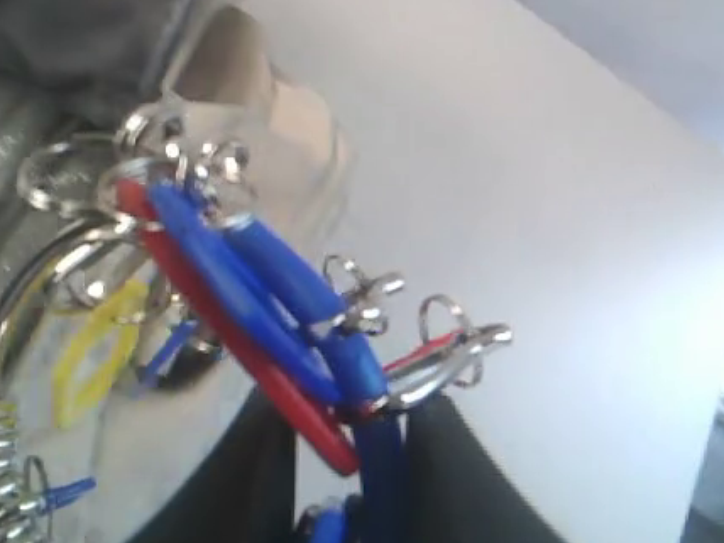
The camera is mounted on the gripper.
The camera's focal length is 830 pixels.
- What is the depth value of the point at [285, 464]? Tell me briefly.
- It's roughly 100 mm from the lens.
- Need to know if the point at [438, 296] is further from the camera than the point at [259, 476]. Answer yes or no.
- Yes.
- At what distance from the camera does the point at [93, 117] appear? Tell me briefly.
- It's 390 mm away.
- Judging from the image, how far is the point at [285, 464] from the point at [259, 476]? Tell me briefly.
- Around 9 mm.
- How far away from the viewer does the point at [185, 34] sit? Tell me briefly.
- Somewhere near 399 mm.
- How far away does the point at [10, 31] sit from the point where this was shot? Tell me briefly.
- The camera is 393 mm from the point at [10, 31].
